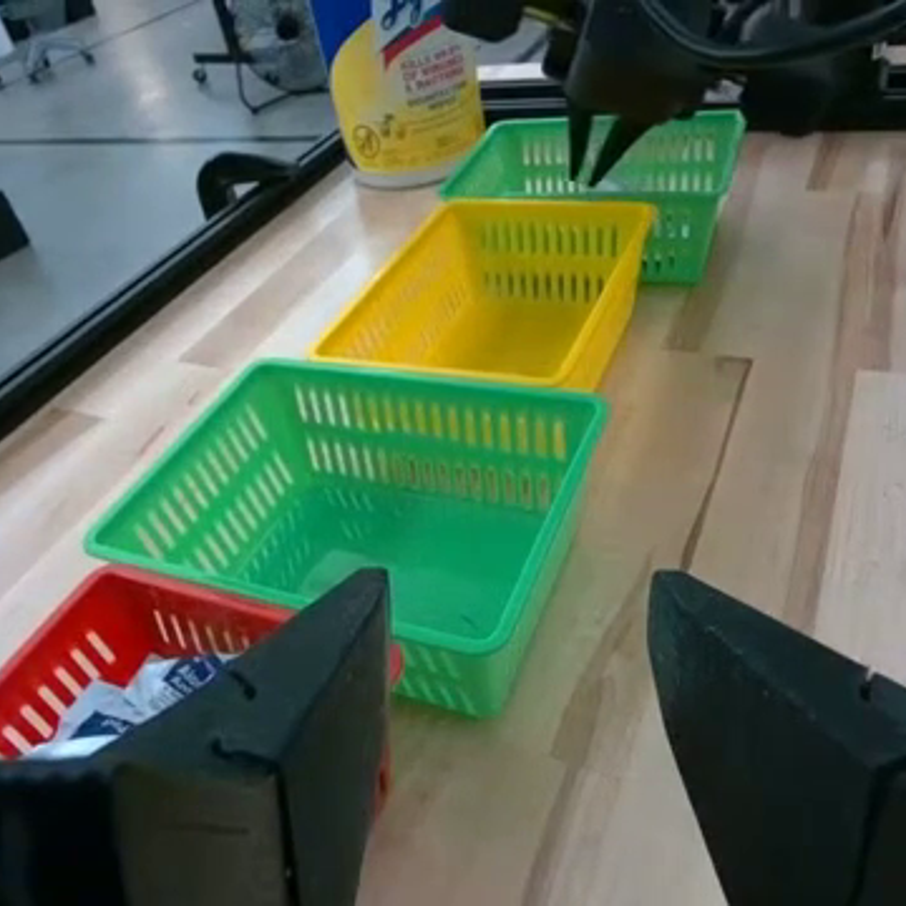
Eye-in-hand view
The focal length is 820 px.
Query: Need the left-right offset of the red plastic bin near (134, 615) wrt the fingertips.
a) left: 4 in
b) right: 4 in
Result: a
Query: I need the approach-axis distance from the fingertips to the yellow bin near (499, 300).
a) 14 in
b) 9 in
Result: a
Query: If the gripper moves 2 in in the direction it points, is it still short of the red plastic bin near (134, 615), or not?
a) Yes
b) No
Result: a
